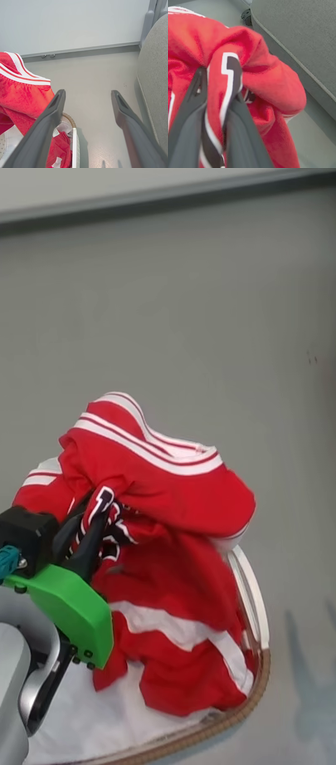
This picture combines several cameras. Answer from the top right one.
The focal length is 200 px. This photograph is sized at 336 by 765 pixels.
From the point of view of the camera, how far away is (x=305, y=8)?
459 mm

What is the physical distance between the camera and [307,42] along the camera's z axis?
48.8 centimetres

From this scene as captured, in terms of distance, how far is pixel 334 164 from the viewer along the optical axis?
54.6 cm

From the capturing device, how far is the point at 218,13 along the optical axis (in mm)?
746

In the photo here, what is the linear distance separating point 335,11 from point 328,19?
0.020 meters

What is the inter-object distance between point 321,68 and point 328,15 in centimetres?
12.0

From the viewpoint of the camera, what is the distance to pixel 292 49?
1.735ft

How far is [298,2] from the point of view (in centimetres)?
46.7

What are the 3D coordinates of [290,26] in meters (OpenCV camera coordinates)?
(0.092, -0.142, 0.504)

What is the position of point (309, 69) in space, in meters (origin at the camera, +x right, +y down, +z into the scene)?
(0.137, -0.036, 0.517)

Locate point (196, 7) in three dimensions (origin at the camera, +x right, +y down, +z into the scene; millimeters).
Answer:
(-212, -300, 731)

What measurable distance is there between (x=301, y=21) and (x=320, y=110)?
10.81 inches

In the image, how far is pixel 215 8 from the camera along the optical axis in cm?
75.9

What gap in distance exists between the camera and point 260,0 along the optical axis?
549 millimetres

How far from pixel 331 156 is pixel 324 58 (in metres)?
0.259

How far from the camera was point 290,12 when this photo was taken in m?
0.490
